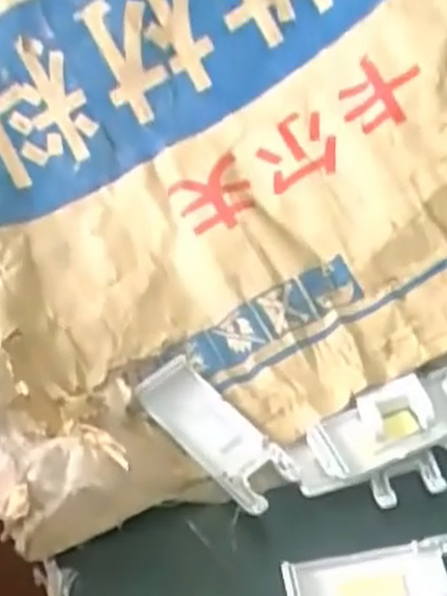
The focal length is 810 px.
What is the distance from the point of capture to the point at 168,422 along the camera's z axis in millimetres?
475

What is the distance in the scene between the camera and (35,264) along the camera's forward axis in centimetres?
54.3

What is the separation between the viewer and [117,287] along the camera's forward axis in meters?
0.54

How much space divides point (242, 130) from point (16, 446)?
264 millimetres

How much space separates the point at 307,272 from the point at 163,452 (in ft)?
0.49

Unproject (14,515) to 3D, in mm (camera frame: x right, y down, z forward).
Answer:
(-111, 116, 419)

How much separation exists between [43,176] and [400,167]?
24.9 cm

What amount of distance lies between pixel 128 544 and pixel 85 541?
0.95 inches

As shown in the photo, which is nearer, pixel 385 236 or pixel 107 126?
pixel 385 236

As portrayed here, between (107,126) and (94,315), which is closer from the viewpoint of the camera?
(94,315)

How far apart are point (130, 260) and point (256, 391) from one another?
0.423 ft

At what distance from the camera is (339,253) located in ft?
1.70

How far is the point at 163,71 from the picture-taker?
0.60 meters

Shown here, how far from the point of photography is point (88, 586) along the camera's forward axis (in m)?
0.43

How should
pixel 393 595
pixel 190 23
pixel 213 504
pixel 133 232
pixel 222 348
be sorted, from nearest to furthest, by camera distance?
pixel 393 595
pixel 213 504
pixel 222 348
pixel 133 232
pixel 190 23

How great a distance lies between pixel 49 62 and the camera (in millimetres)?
625

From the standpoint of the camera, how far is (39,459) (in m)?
0.43

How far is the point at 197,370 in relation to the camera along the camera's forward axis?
501 millimetres

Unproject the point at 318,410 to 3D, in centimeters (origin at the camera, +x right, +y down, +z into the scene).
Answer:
(5.6, 6.7, 47.2)

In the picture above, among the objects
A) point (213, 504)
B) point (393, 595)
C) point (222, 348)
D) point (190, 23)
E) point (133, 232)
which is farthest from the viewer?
point (190, 23)

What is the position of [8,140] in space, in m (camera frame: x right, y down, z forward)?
(-0.153, -0.109, 0.608)

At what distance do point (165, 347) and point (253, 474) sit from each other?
0.10m
